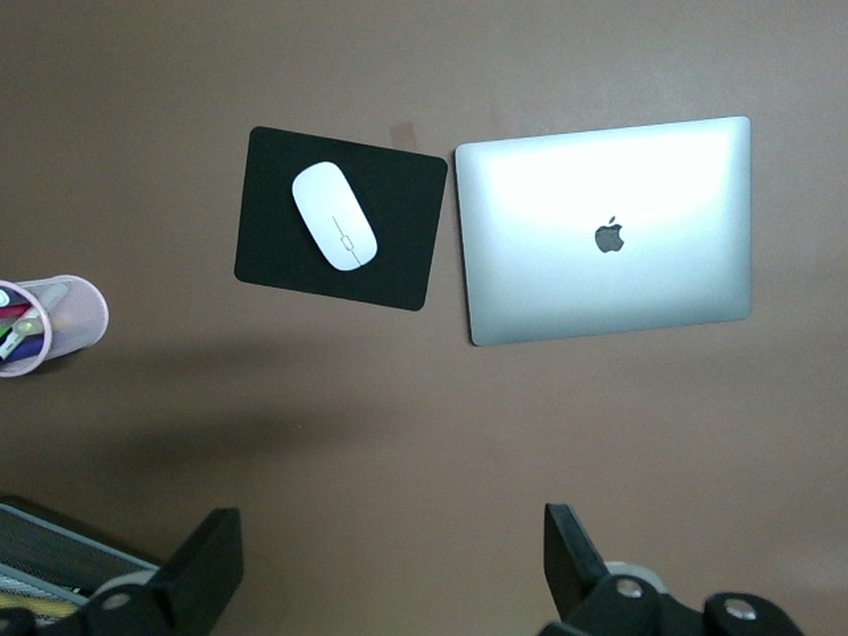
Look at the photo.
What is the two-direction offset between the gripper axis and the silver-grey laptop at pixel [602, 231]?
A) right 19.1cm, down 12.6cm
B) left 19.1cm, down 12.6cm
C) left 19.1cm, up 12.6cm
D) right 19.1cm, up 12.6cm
D) right 19.1cm, up 12.6cm
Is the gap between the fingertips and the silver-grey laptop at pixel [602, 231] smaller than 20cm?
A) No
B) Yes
A) No
